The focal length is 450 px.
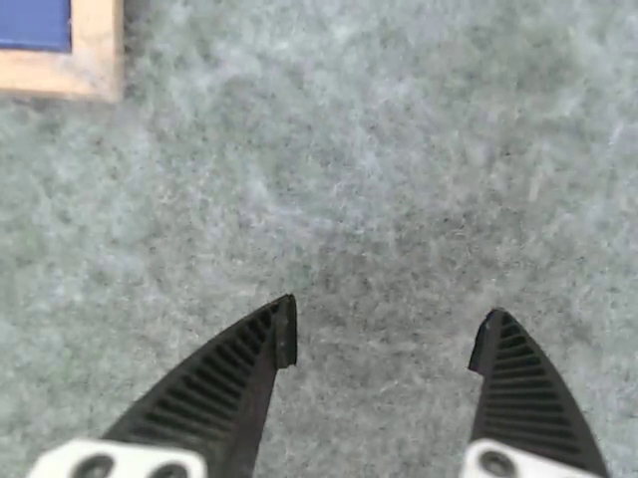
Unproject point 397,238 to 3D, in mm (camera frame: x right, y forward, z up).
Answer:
(21, 140, 0)

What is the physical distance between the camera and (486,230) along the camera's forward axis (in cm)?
14.5

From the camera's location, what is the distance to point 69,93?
12.0 centimetres

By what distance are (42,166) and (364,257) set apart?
9.3cm

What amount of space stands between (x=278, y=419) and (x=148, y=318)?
0.165ft

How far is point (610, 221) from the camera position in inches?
6.00

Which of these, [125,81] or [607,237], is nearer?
[125,81]

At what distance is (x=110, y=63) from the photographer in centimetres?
12.0

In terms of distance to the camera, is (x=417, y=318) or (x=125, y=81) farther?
(x=417, y=318)

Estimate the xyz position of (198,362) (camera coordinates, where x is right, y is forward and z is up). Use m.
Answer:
(-0.028, 0.097, -0.026)

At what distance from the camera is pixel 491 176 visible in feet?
0.47

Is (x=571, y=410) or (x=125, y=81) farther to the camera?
(x=125, y=81)

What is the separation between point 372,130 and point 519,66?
5.1 cm

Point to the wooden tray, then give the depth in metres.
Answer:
(98, 61), 0.120 metres

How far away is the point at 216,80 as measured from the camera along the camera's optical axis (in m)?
0.13

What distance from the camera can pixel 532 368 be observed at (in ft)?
0.32

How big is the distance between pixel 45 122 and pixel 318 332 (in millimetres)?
96

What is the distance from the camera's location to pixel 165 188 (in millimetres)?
127
